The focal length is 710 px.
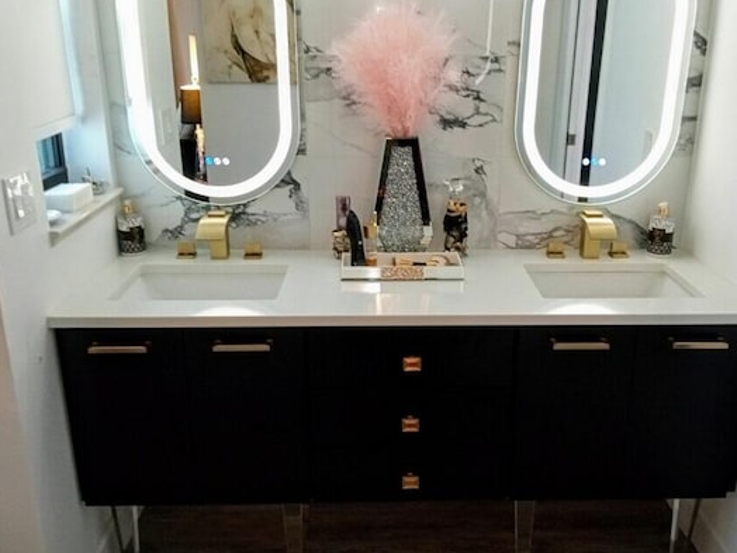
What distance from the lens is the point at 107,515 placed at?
216cm

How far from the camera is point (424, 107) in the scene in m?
2.11

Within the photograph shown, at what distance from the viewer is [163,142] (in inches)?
88.3

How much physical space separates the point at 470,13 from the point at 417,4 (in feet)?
0.53

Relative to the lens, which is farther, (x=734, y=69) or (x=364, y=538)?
(x=364, y=538)

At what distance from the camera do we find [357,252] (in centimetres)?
209

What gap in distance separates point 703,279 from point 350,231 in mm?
1029

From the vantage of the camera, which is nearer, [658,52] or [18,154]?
[18,154]

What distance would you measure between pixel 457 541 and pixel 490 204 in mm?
1074

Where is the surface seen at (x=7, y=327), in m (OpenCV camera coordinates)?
(-0.79, 0.11, 1.60)

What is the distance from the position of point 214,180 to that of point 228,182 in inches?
1.7

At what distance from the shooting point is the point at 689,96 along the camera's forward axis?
2144 mm

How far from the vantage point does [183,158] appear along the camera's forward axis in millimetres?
2251

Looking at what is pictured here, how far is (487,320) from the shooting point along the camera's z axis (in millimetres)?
1798

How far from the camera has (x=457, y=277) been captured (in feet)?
6.72

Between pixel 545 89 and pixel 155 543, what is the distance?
187 centimetres

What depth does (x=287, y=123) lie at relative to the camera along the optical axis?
2.19 m

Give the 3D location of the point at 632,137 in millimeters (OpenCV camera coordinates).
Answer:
(835, -441, 2221)

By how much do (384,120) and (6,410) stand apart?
4.09ft

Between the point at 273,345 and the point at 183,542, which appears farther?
the point at 183,542

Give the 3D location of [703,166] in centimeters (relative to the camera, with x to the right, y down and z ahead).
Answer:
(102, -34, 213)
